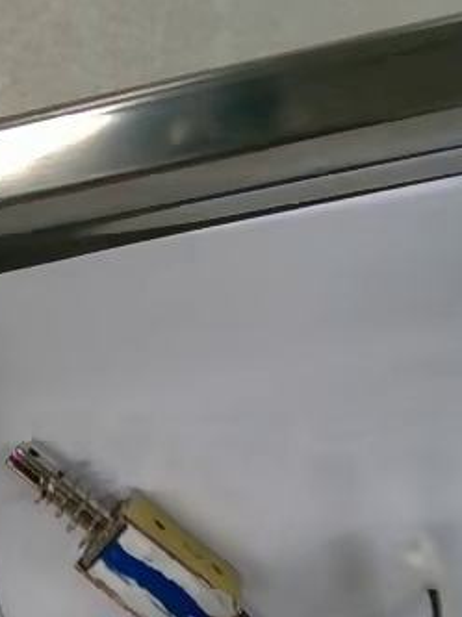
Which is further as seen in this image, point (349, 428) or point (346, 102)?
point (349, 428)

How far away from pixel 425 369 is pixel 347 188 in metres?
0.038

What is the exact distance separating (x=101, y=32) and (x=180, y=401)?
0.225ft

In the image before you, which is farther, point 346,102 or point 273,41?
point 273,41

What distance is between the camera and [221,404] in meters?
0.142

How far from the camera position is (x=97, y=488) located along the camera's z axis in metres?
0.144

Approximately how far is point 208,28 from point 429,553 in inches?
4.32

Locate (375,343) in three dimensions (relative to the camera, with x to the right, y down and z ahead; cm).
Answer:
(2.8, 0.7, 14.0)

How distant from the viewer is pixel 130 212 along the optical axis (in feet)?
0.420

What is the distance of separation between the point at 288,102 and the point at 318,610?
102 mm

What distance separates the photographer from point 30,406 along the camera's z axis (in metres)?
0.142

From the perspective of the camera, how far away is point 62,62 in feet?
0.445

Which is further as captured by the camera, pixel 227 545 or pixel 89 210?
pixel 227 545

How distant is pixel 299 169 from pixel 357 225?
0.065 ft

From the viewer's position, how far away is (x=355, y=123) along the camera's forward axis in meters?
0.107

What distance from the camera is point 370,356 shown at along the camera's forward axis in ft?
0.460

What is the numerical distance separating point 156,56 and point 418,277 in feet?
0.203

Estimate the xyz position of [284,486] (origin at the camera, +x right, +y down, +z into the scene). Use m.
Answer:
(0.011, 0.036, 0.144)

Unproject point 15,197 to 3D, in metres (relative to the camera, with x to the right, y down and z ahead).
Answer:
(-0.032, -0.016, 0.110)

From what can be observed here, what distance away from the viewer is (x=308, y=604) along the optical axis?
0.486ft

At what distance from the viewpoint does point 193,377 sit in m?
0.141
